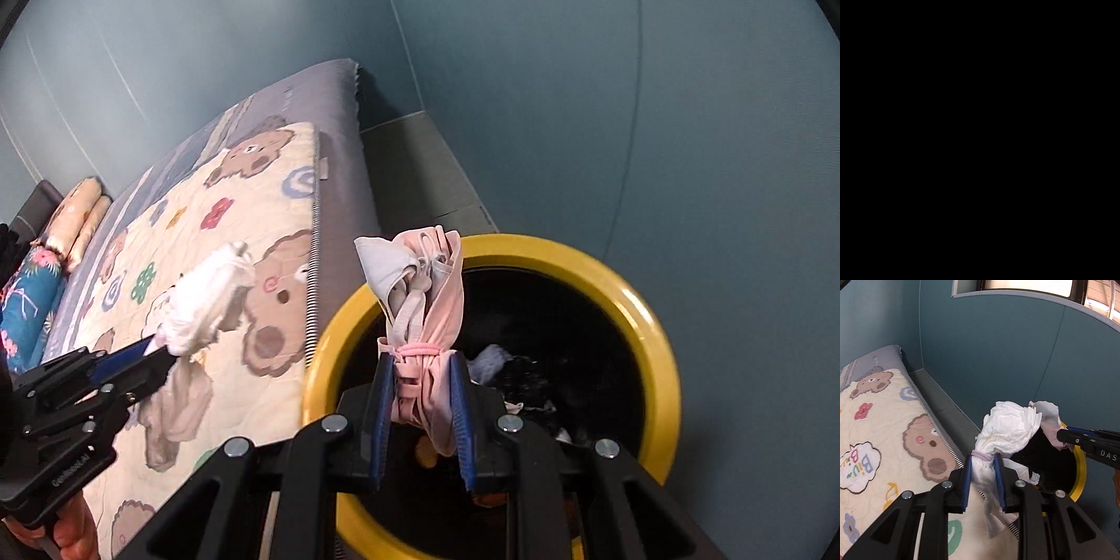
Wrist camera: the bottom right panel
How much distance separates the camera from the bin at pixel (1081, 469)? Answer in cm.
23.3 cm
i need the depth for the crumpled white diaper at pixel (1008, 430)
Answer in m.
0.123 m
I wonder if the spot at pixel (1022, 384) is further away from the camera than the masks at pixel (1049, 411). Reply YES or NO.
YES
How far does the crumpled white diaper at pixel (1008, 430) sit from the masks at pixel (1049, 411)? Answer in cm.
9.5 cm
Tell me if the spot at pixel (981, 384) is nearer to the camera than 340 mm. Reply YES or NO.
NO
